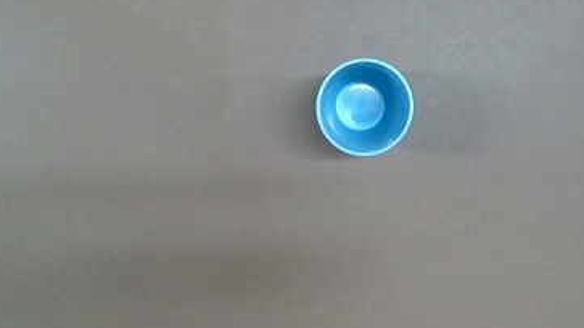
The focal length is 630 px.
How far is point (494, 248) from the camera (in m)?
0.615
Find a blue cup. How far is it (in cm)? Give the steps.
Pixel: (362, 105)
Opposite edges: (364, 58), (364, 155)
Size in pixels = 155 − 58 = 97 px
Real size ≈ 8.8 cm
Distance from the camera = focal length × real size ÷ size in pixels = 630 × 8.8 ÷ 97 = 57.2 cm
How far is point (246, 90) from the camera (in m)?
0.604
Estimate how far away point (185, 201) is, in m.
0.614
